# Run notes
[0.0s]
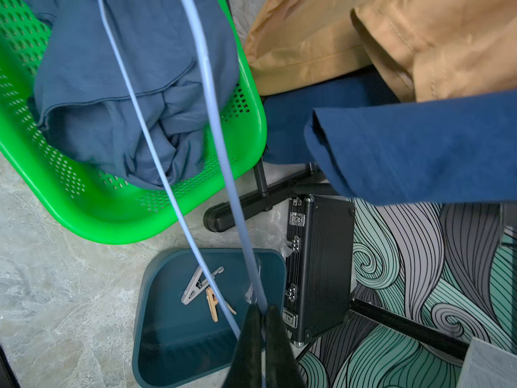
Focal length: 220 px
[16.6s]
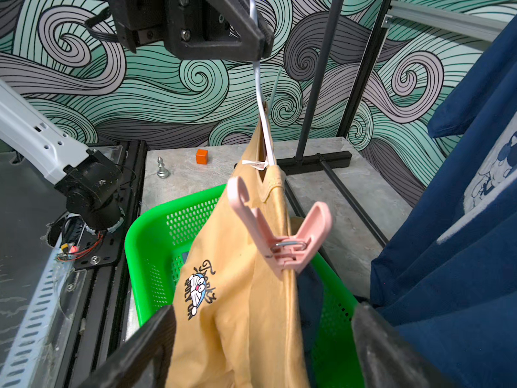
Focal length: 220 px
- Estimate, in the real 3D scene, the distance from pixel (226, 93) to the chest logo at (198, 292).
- They're about 571mm apart.
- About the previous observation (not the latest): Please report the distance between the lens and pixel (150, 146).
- Its depth is about 256mm.
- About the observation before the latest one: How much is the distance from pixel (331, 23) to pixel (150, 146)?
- I get 239mm.
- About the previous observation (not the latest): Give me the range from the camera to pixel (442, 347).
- The depth is 557mm.
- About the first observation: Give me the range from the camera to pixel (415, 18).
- Close to 144mm.
